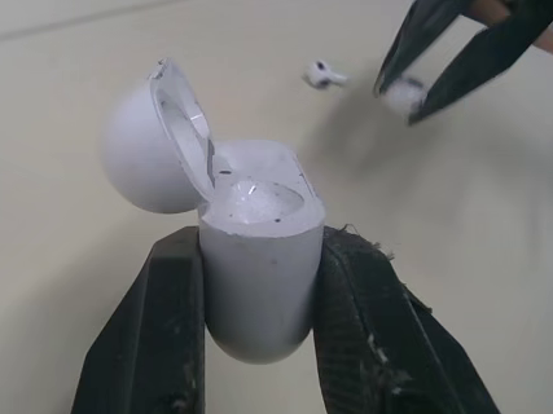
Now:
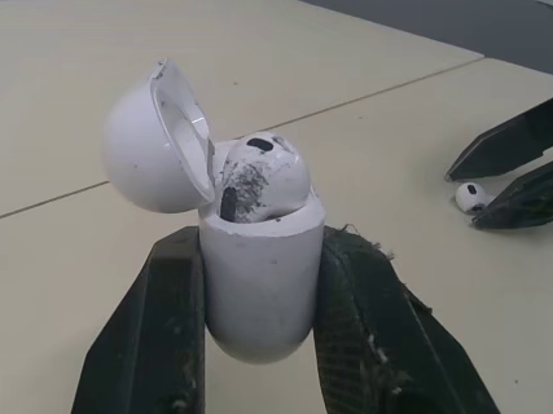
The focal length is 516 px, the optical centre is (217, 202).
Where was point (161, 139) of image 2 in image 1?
moved
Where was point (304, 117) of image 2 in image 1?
out of view
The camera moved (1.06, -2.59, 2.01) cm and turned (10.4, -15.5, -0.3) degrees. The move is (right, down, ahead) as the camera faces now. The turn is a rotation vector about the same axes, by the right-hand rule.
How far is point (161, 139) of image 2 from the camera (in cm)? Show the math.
Match in image 1: it moved, so can't triangulate
Depth ≈ 7.1 cm
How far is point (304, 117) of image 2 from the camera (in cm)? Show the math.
Match in image 1: out of view, so can't triangulate
Depth ≈ 38.5 cm
